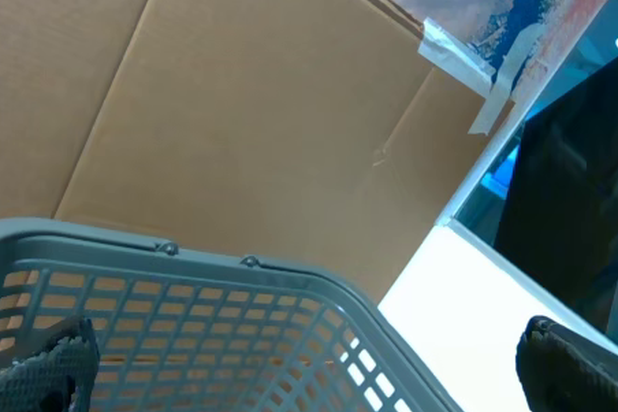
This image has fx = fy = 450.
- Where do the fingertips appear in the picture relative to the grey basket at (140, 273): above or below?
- In the picture, the fingertips are below the grey basket at (140, 273).
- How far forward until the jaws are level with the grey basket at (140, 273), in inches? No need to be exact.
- Still 10 in.
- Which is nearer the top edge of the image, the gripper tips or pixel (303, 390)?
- The gripper tips are nearer the top of the image than pixel (303, 390).
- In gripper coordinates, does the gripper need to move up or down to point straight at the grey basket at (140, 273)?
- It's down in the gripper's frame.
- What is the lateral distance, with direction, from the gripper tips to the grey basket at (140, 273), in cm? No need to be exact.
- Should be 15 cm to the left.
